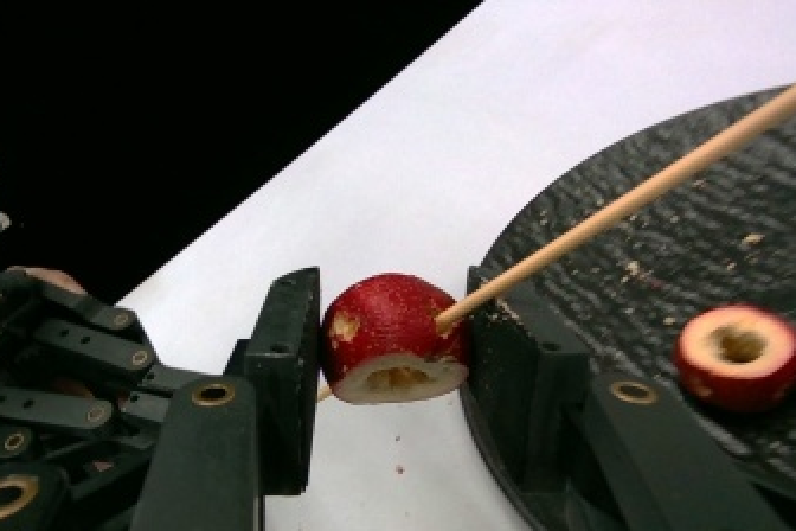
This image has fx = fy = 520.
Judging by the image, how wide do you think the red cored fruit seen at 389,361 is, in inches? 1.0 inches
